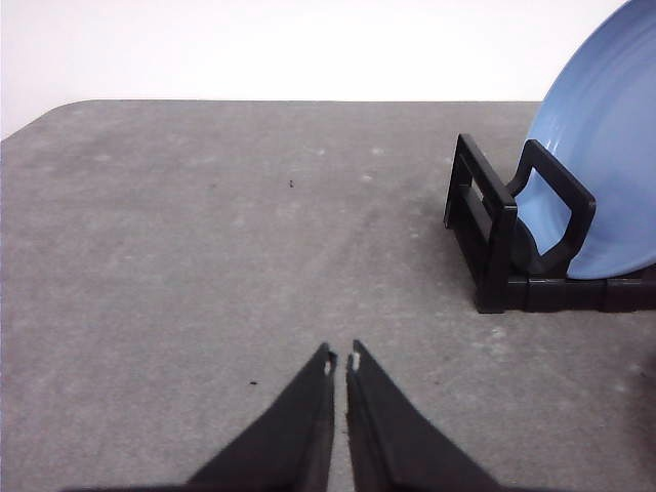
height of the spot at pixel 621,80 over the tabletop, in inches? Its height is 4.7 inches.
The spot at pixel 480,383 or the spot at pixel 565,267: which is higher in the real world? It's the spot at pixel 565,267.
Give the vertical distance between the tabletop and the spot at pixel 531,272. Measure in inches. Its height is 1.0 inches.
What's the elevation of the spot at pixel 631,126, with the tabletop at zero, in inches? It's 3.8 inches up.
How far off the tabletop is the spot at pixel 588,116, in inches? Its height is 3.6 inches.
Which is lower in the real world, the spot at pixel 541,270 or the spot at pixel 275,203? It's the spot at pixel 275,203.
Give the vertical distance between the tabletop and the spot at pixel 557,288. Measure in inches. Its height is 0.7 inches.
